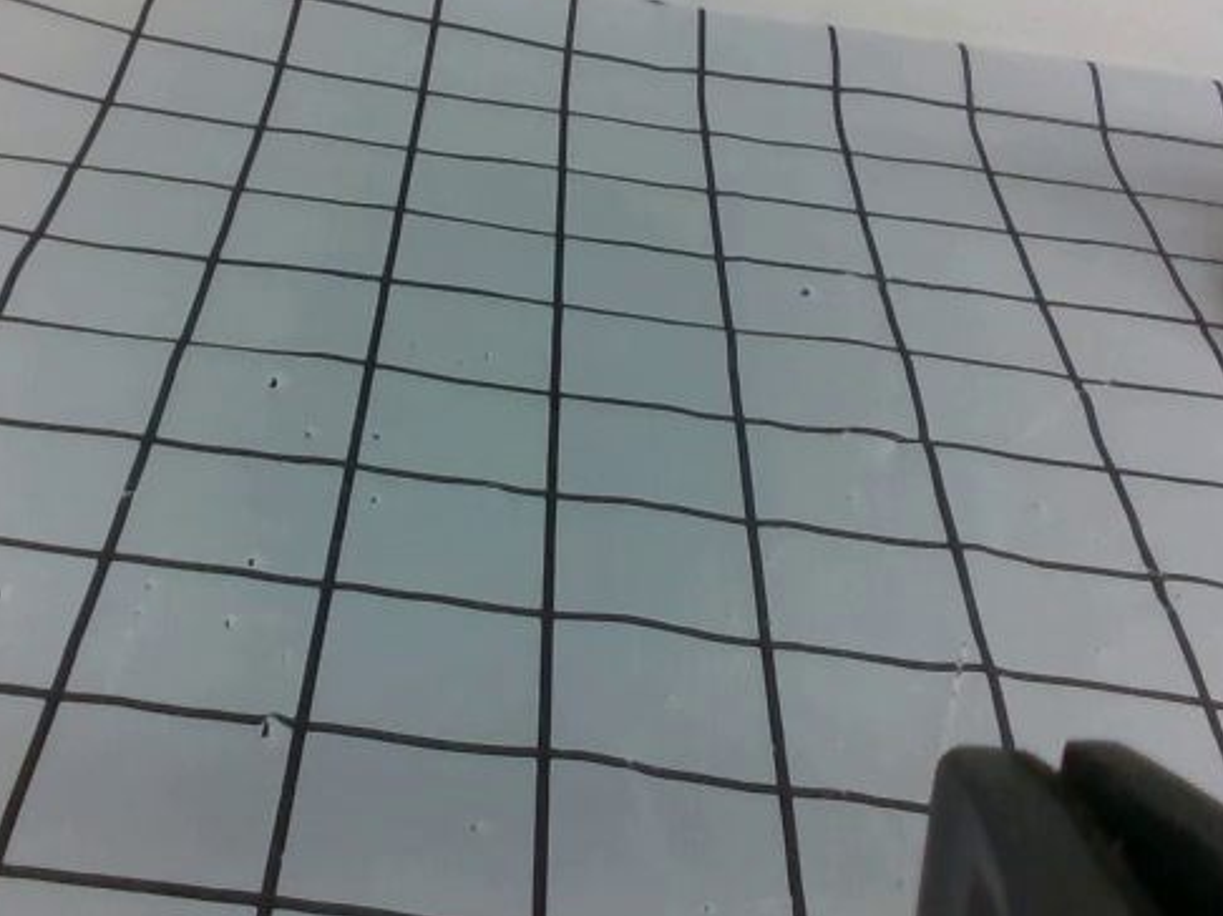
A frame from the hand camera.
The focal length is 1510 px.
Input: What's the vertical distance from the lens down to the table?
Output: 0.291 m
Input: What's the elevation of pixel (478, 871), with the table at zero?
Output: 0.000 m
